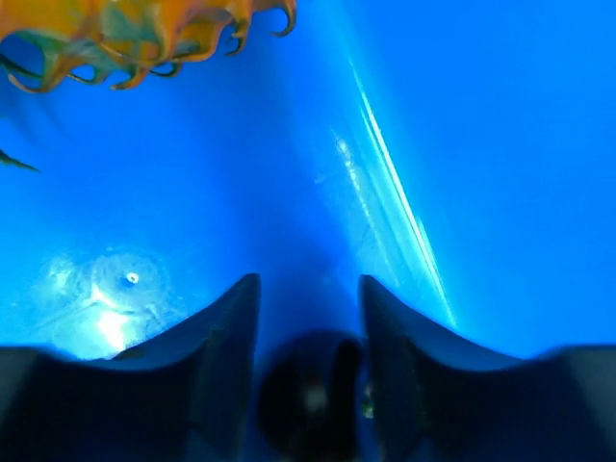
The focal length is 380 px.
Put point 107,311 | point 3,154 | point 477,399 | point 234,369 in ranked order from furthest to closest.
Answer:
point 107,311 → point 3,154 → point 234,369 → point 477,399

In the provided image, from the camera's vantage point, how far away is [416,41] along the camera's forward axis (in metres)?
0.148

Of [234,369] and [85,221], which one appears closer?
[234,369]

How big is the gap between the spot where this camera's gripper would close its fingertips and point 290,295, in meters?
0.023

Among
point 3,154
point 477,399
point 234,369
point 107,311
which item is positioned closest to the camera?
point 477,399

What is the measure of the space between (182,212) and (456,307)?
0.134m

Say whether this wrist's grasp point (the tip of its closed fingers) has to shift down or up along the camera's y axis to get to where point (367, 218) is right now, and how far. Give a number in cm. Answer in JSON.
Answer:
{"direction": "up", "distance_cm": 2.7}

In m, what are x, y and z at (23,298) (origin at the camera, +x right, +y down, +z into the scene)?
(-0.112, 0.025, 0.145)

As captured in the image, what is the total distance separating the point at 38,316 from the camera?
0.147 m

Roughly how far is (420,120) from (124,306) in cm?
14.5

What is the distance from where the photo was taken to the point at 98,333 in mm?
155

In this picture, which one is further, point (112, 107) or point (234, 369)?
point (112, 107)

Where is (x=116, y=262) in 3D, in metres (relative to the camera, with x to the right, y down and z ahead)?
(-0.078, 0.011, 0.149)

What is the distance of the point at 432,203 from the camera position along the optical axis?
0.169 meters

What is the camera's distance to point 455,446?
0.059m

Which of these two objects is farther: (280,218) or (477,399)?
(280,218)

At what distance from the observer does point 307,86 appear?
148mm

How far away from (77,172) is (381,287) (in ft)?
0.385

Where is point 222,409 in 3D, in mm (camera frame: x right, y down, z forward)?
(-22, 42, 91)

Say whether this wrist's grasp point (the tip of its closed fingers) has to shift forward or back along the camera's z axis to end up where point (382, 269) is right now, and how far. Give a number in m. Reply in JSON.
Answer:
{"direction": "forward", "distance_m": 0.026}

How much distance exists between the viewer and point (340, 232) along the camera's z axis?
6.54 inches

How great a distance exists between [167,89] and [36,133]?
0.048 metres

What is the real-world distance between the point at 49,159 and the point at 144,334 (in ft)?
0.254

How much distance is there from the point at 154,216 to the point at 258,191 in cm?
4.2

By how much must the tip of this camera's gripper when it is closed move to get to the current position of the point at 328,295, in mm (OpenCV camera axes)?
(9, 8, 24)

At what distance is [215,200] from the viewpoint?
0.151 metres

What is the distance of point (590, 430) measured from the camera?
3.2 cm
